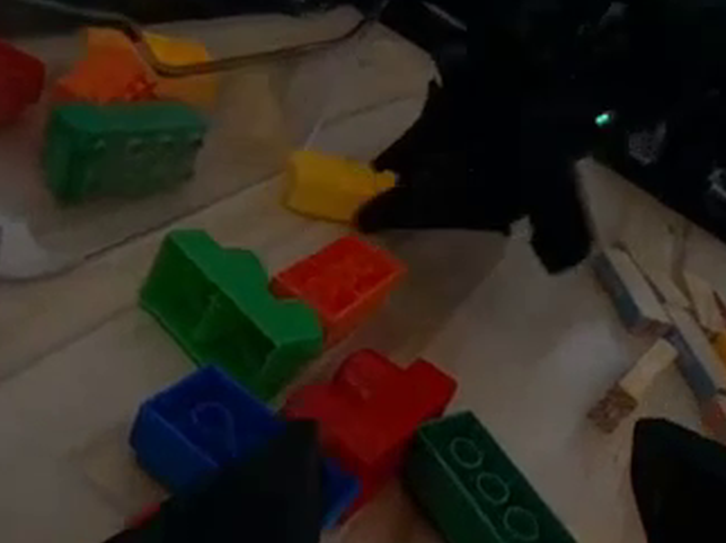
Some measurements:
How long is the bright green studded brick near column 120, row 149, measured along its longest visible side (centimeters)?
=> approx. 6.4 cm
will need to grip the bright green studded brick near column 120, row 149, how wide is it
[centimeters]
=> approx. 3.9 cm
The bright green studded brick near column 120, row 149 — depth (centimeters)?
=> approx. 30.6 cm
